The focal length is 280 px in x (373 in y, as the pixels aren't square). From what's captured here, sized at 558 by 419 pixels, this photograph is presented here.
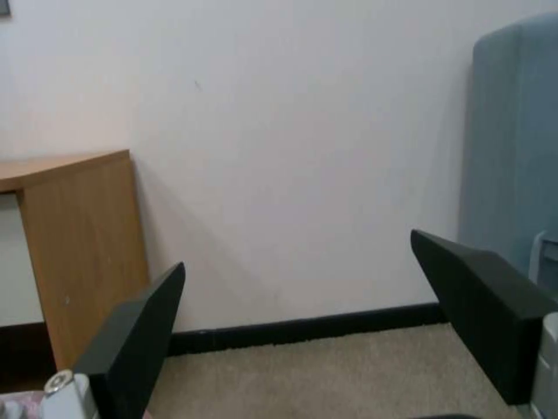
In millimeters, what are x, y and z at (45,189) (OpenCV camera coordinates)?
(-342, -23, 406)

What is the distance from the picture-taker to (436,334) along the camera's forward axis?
0.774m

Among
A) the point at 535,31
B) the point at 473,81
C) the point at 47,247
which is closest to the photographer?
the point at 47,247

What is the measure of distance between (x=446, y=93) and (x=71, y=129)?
35.49 inches

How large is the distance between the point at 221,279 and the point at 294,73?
0.429 meters

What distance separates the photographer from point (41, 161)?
57.5 cm

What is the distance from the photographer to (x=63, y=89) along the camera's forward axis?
2.121ft

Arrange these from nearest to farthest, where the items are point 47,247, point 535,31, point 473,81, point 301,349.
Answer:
point 47,247 < point 535,31 < point 473,81 < point 301,349

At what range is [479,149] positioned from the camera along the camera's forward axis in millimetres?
635

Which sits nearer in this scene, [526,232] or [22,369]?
[526,232]

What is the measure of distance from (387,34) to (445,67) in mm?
155

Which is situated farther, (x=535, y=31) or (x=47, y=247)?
(x=535, y=31)

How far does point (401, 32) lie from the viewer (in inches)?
25.57

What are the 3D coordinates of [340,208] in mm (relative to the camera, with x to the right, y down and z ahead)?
(155, -4, 725)

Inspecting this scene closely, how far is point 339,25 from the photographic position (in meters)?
0.643

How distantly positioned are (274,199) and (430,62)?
447 mm

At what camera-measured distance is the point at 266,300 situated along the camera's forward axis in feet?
2.509

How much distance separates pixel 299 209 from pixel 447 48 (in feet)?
1.479

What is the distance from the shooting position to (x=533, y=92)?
1.694ft

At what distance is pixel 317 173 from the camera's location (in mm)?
706

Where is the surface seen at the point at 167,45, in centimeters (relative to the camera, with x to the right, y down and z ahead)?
(-25.7, -28.2, 63.9)

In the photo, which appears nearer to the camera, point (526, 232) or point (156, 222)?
point (526, 232)

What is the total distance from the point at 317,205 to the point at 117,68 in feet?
1.736
